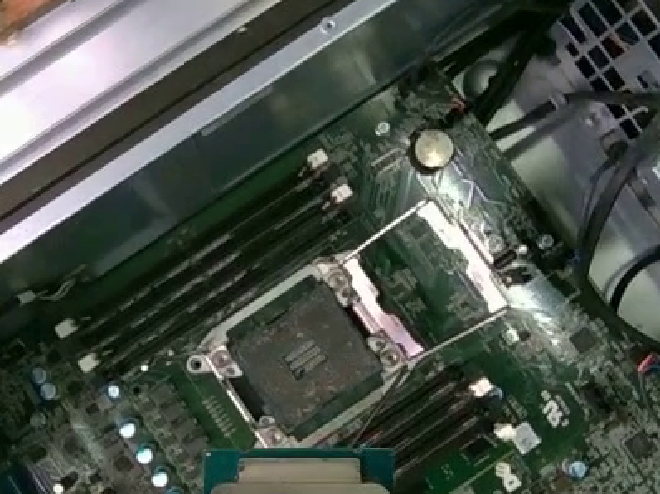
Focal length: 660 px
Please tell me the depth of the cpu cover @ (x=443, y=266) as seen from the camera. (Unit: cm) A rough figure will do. around 34 cm
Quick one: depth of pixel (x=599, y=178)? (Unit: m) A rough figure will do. around 0.37 m
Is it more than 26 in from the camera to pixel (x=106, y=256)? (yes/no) no
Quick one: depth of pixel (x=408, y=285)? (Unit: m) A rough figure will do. around 0.34 m
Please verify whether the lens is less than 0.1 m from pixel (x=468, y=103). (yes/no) no
